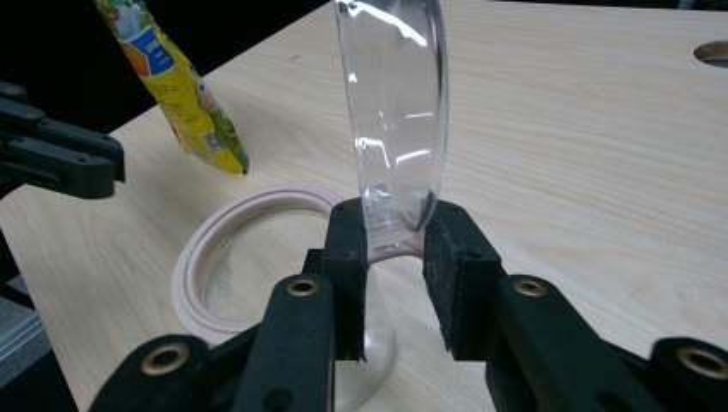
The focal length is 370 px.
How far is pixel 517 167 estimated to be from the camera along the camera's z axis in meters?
0.28

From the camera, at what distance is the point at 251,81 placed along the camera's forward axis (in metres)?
0.49

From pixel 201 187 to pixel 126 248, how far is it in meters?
0.08

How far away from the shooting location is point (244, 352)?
0.07m

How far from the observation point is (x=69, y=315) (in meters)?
0.28

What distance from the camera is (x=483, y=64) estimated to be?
393mm

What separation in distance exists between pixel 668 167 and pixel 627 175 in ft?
0.09

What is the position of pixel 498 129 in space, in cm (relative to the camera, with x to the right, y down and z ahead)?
(11.5, -6.5, 31.6)

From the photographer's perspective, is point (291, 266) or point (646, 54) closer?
point (291, 266)

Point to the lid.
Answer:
[392, 110]

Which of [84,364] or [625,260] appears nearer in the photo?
[625,260]

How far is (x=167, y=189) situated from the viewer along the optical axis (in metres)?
0.36

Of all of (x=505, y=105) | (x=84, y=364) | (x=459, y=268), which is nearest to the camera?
(x=459, y=268)

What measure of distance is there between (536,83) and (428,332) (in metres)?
0.27

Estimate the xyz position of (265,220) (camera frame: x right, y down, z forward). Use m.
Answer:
(-0.048, 0.007, 0.181)

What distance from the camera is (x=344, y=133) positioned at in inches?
14.21

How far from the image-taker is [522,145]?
29.6cm

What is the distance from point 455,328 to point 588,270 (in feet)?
0.57
